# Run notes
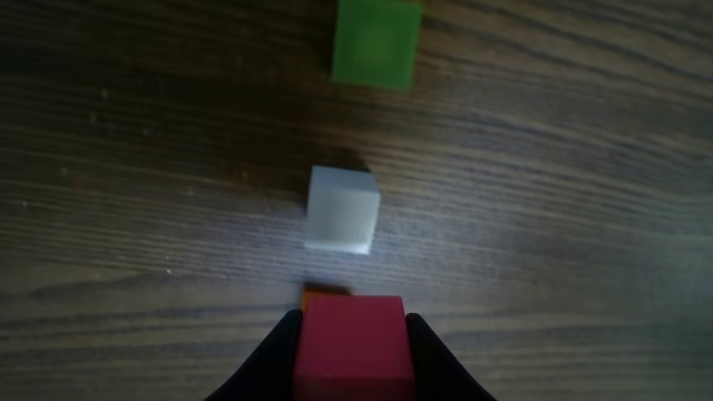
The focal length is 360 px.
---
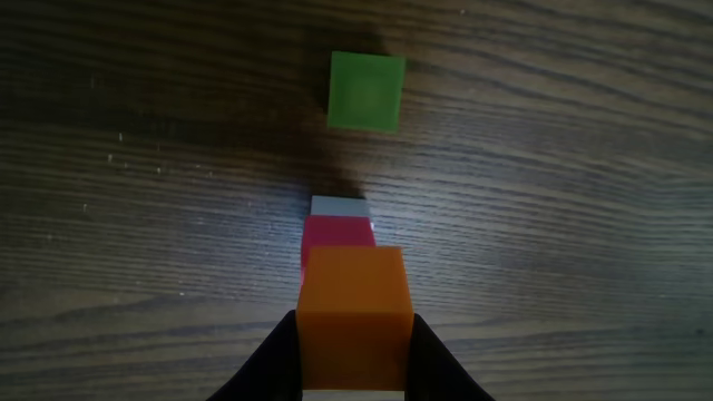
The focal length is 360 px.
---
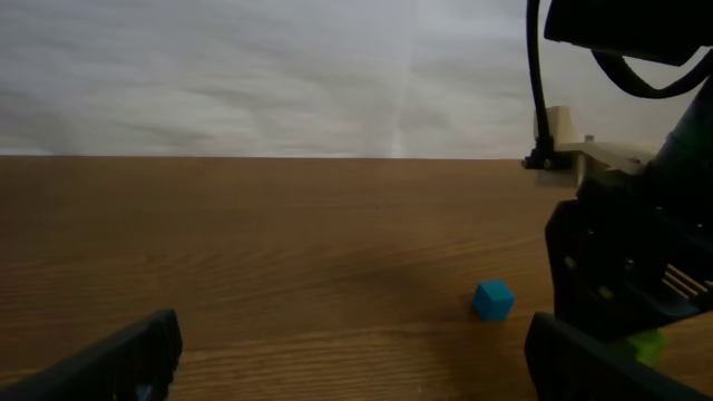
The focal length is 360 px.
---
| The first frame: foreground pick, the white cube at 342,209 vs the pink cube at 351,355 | the pink cube |
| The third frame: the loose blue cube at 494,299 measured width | 3.8 cm |
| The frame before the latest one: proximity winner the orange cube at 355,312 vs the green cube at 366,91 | the orange cube |
